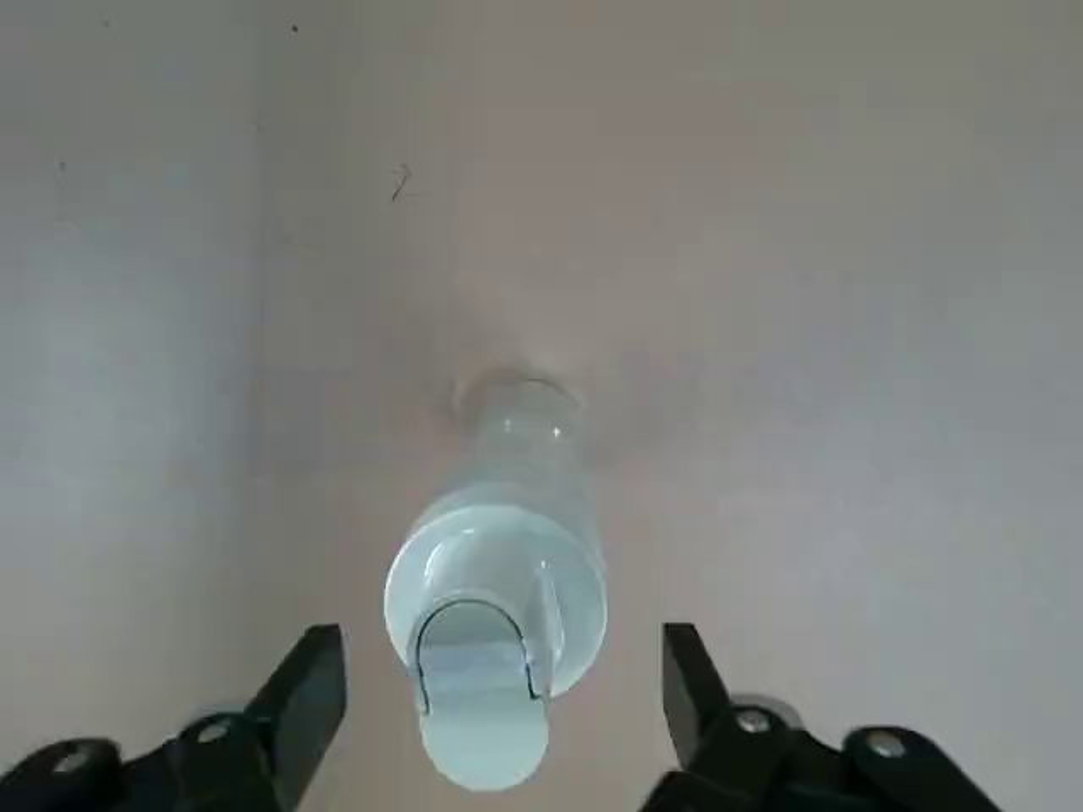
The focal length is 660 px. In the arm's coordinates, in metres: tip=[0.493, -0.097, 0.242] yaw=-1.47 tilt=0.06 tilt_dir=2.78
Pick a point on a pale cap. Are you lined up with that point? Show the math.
Pale cap: at (488, 669)
Spot straight below the gripper: (507, 638)
Error right in the image ≈ -0.003 m
Error up in the image ≈ 0.001 m
Image right, in the arm's axes = (cos(yaw), sin(yaw)) = (cos(-1.47), sin(-1.47)) = (0.101, -0.995)
Image up, in the arm's axes = (-sin(yaw), cos(yaw)) = (0.995, 0.101)
Move = error right * image right + error up * image up = -0.003 * (0.101, -0.995) + 0.001 * (0.995, 0.101) = (0.001, 0.003) m
Goal = tip + move = (0.493, -0.097) + (0.001, 0.003) = (0.494, -0.094) m
Distance to move = sqrt(0.001^2 + 0.003^2) = 0.003 m
Lined up (within 0.02 m)? 0.003 < 0.02, so yes
